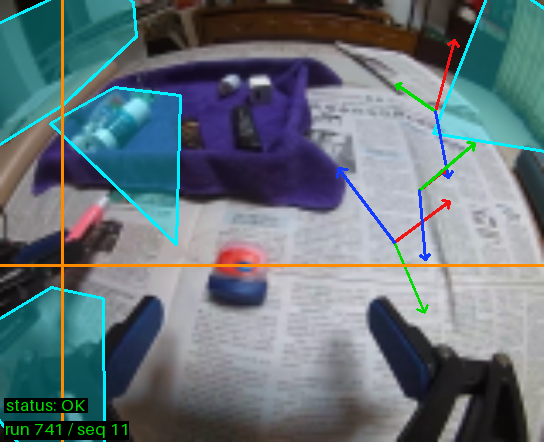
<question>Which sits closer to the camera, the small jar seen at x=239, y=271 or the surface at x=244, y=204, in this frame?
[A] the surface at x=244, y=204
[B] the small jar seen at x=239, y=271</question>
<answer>B</answer>
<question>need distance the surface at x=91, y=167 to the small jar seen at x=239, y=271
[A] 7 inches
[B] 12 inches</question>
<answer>A</answer>
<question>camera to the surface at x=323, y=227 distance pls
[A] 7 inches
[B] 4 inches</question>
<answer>A</answer>
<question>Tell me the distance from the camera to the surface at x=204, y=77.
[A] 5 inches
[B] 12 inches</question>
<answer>B</answer>
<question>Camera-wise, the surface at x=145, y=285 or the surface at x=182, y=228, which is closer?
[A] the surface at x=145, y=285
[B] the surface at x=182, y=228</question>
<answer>A</answer>
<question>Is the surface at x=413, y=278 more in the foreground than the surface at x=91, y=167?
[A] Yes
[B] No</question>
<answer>A</answer>
